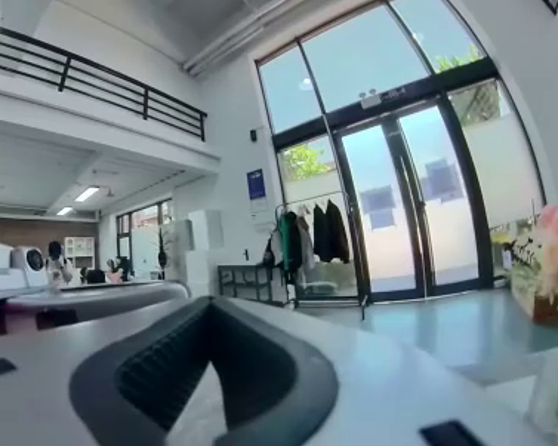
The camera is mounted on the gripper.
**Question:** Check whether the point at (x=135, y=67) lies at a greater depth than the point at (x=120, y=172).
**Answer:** no

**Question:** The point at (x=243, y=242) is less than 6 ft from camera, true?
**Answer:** no

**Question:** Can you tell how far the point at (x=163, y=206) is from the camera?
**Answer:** about 15.4 ft

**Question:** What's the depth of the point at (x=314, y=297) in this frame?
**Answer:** about 11.1 ft

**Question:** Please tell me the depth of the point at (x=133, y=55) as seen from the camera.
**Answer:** about 8.3 ft

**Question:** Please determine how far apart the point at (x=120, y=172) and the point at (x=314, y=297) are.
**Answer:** about 12.9 ft

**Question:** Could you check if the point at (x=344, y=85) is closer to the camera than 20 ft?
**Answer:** yes

